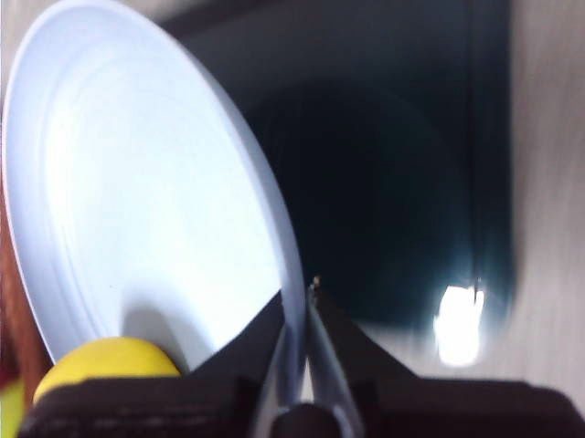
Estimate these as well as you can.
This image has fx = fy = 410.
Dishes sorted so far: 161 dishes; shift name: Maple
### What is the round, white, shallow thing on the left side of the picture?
It looks like a white plate.

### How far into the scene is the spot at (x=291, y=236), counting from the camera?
10.7 centimeters.

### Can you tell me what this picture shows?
A gripper is at the edge of a tilted white plate, with a smooth yellow object near it and a dark, tray-like item on a pale surface behind.

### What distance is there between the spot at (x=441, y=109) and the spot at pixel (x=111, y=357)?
16.6 centimeters.

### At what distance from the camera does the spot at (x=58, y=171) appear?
20.6 centimeters.

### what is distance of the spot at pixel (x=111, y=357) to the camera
17.1 centimeters.

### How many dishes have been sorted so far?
So far, 161 dishes have been sorted.

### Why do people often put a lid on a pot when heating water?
A lid traps heat, so the water boils sooner.

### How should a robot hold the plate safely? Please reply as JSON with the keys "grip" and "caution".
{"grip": "pinch the rim firmly but gently", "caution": "move slowly and avoid knocking it against other things"}

